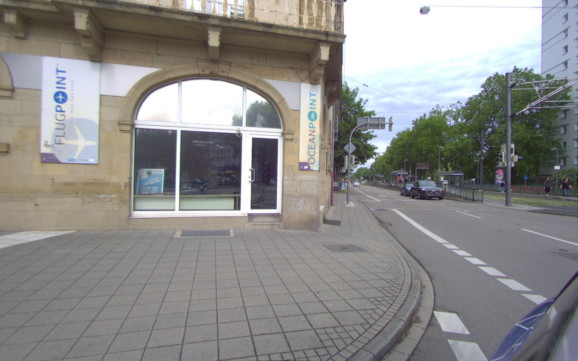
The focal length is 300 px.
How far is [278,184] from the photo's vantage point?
7933 mm

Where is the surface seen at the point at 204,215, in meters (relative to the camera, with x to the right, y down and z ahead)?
(-1.99, 0.91, 7.39)

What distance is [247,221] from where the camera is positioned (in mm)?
7484

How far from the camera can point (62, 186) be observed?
6.55m

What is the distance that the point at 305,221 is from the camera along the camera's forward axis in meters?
7.87

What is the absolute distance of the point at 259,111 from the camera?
25.5 feet

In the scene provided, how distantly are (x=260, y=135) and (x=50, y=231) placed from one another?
16.9 ft

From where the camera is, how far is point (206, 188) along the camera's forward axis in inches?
486

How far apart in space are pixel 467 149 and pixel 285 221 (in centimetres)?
6135

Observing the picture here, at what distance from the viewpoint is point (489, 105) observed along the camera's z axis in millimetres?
54417

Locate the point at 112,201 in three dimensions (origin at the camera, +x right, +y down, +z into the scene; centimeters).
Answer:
(-392, 52, 679)

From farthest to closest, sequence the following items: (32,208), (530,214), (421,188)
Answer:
(421,188) → (530,214) → (32,208)

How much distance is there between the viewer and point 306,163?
25.8 ft

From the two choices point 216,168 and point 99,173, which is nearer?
point 99,173

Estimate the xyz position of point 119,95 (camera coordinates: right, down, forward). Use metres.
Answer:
(-3.76, -1.79, 6.77)

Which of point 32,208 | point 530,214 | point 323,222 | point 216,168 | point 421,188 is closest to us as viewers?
point 32,208

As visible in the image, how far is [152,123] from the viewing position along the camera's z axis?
23.7 ft

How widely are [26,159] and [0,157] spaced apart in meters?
0.46

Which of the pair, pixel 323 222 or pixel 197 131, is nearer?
pixel 197 131

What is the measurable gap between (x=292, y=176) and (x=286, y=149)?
692 millimetres

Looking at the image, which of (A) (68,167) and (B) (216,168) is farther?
(B) (216,168)

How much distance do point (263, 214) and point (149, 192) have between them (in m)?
3.00

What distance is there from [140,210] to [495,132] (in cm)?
6600
